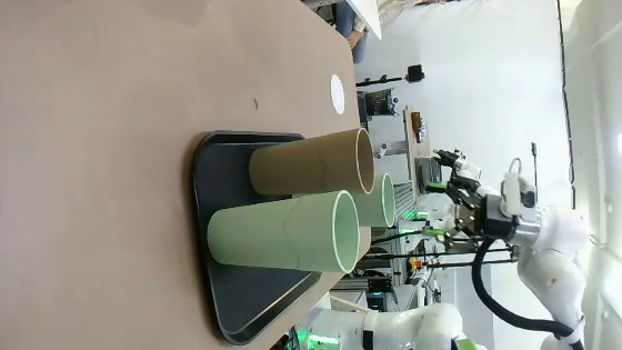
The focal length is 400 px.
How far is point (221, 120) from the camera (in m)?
0.486
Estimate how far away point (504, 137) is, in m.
3.349
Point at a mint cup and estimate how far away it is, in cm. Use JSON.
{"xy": [309, 232], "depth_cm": 38.4}
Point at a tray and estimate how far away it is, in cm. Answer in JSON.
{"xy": [248, 298], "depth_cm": 52.3}
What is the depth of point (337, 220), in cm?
43.7
